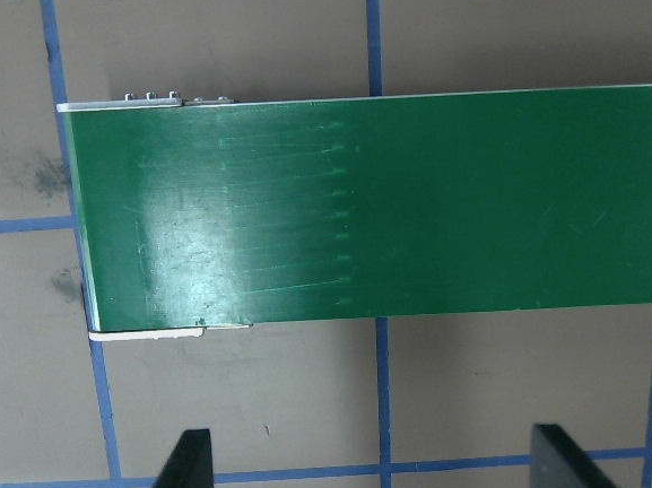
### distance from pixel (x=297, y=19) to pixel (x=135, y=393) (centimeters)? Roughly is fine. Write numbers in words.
thirty-four centimetres

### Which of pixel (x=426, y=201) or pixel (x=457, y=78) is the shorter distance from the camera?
pixel (x=426, y=201)

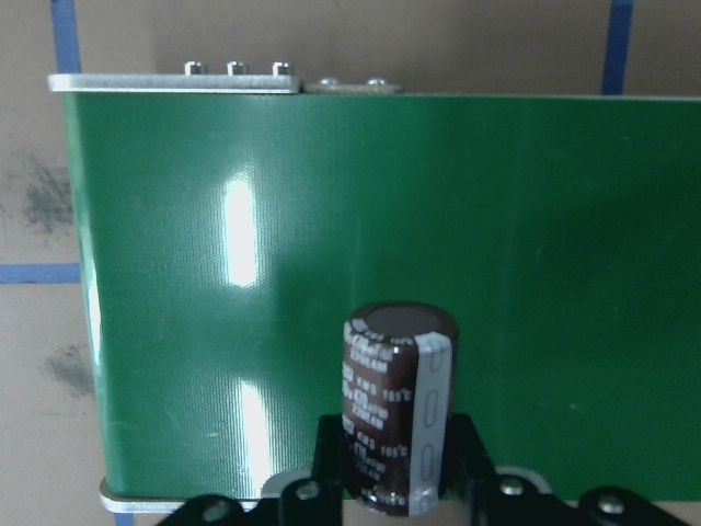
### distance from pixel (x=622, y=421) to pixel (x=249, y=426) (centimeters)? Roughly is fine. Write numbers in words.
fourteen centimetres

